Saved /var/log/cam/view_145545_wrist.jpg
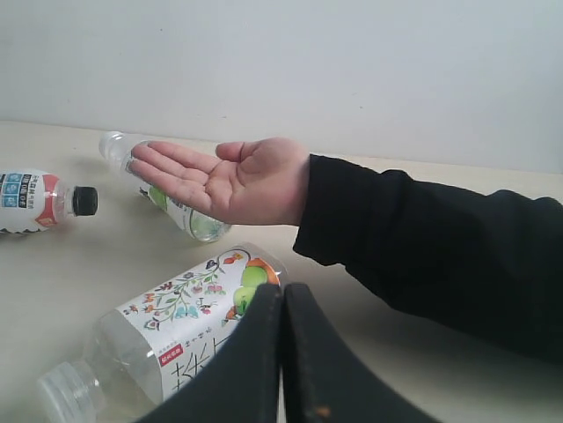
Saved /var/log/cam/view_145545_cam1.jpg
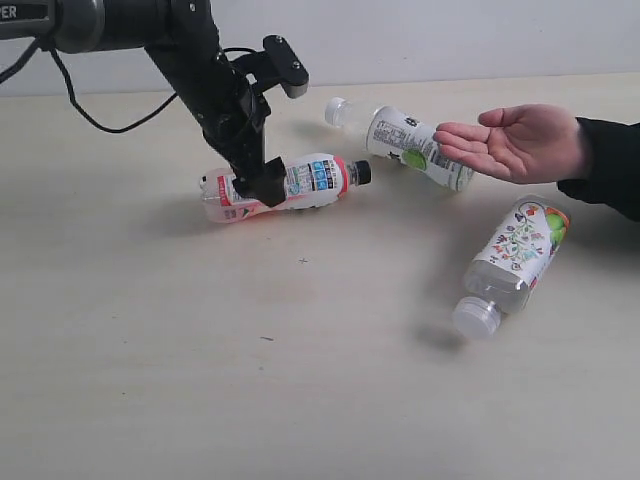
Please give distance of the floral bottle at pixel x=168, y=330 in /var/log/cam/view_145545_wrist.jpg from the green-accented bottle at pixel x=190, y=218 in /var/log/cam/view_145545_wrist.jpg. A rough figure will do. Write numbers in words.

eighteen centimetres

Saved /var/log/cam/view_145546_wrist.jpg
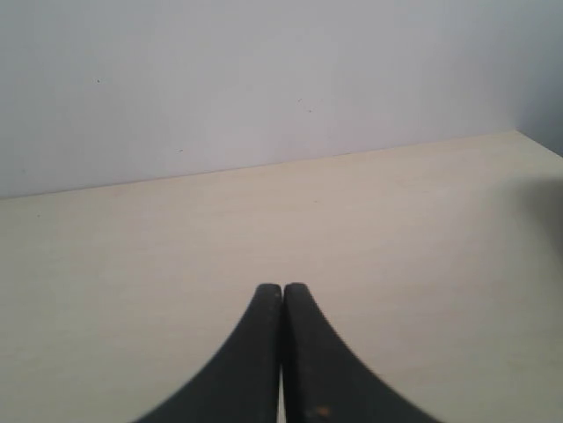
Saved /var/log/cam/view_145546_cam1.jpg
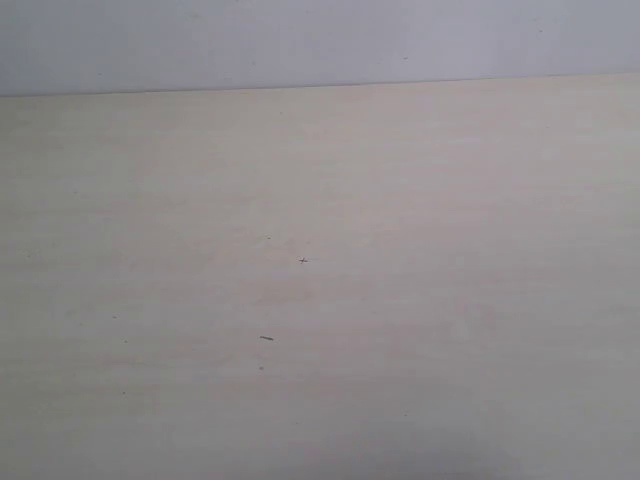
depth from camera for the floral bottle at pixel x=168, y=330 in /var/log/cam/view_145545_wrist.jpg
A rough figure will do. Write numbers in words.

twenty-five centimetres

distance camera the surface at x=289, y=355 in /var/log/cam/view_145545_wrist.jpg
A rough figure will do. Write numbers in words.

nine centimetres

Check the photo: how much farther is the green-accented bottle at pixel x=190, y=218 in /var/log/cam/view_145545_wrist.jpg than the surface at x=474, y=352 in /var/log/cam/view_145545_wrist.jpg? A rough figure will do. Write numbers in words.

six centimetres

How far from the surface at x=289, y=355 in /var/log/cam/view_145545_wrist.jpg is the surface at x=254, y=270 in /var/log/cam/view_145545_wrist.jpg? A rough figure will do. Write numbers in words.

twenty-two centimetres

